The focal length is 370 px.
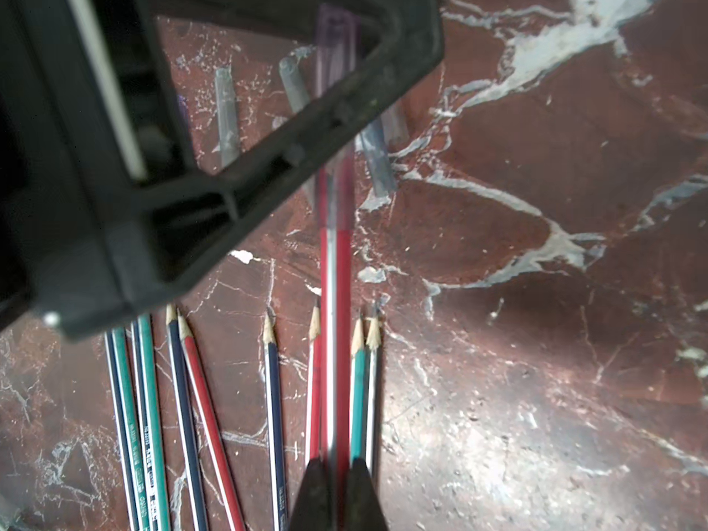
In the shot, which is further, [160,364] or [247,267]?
[160,364]

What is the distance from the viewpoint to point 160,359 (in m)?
0.232

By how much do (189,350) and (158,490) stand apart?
0.094 m

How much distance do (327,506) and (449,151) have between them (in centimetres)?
12.3

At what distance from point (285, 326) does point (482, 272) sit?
9.8 centimetres

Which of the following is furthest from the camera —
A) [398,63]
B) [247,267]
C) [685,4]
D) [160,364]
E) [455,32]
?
[160,364]

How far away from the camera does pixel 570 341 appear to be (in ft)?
0.454

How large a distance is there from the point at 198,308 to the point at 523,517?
0.184 metres

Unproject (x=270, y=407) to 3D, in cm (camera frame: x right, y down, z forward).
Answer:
(-4.4, 6.8, 19.1)

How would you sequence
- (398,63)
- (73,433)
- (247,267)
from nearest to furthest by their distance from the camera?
(398,63) → (247,267) → (73,433)

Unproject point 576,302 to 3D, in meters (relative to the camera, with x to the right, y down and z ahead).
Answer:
(0.078, 0.012, 0.137)

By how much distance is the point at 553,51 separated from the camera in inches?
5.30

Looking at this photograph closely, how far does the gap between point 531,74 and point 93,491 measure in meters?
0.372

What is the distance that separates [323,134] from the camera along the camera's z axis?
0.070 m

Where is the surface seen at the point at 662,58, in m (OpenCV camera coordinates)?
(0.097, -0.061, 0.123)

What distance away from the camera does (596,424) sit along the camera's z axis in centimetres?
13.7

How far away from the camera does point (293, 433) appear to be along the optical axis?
0.630ft

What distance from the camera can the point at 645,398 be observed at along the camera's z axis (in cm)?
13.0

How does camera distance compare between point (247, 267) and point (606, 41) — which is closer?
point (606, 41)

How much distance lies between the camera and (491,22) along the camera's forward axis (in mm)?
142

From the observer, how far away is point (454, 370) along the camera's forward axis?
15.6 centimetres

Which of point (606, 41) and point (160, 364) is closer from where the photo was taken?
point (606, 41)

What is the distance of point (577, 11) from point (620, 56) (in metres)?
0.021
